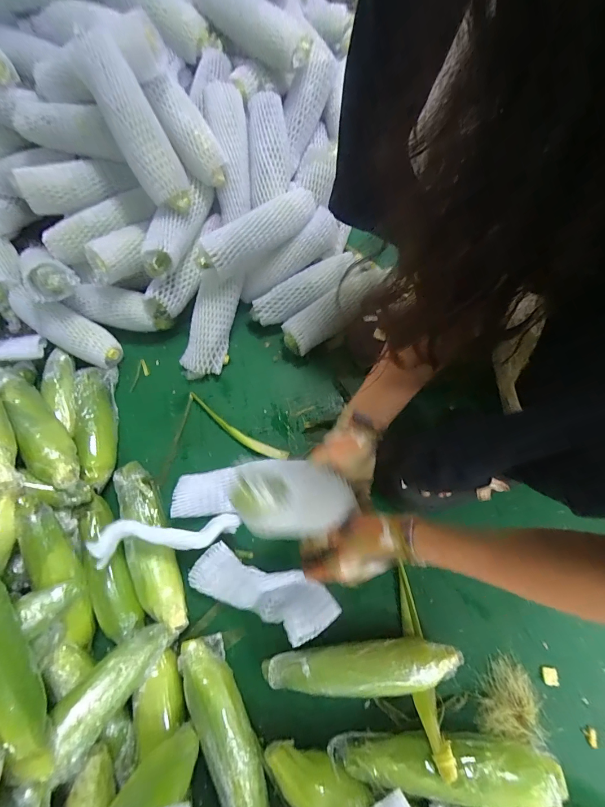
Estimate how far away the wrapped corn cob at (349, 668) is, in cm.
42.5
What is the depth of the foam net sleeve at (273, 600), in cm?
45.1
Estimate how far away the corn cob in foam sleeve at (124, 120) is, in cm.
49.3
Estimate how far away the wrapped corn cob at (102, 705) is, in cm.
38.4
